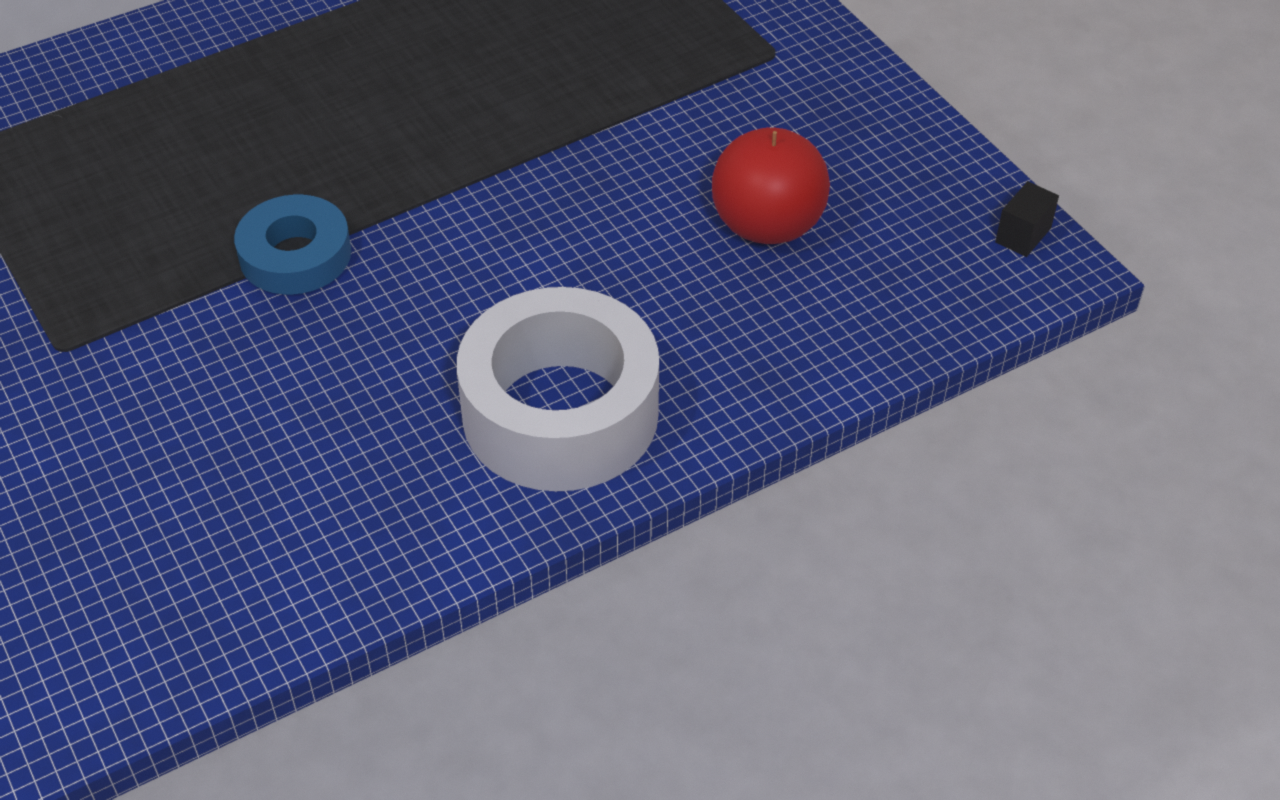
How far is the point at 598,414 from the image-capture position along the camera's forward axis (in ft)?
3.236

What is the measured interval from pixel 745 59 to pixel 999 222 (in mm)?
240

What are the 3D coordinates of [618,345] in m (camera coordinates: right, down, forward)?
(-0.012, -0.032, 1.027)

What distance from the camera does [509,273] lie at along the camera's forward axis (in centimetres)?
112.5

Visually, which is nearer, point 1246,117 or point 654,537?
point 654,537

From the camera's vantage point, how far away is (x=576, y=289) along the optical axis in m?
1.049

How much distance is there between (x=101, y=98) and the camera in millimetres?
1231

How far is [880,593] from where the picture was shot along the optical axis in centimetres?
187.0

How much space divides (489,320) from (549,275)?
0.333ft

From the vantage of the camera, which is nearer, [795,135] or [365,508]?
[365,508]

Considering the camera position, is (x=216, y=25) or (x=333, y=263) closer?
(x=333, y=263)

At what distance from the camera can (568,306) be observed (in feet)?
3.413

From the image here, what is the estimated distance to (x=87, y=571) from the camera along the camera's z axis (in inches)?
38.39

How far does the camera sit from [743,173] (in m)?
1.097

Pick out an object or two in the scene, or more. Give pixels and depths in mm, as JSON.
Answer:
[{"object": "block", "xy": [1026, 218], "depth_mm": 1117}]

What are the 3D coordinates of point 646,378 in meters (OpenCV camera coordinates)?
(0.004, -0.012, 1.004)

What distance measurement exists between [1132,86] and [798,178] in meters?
1.465

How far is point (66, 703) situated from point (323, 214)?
359mm
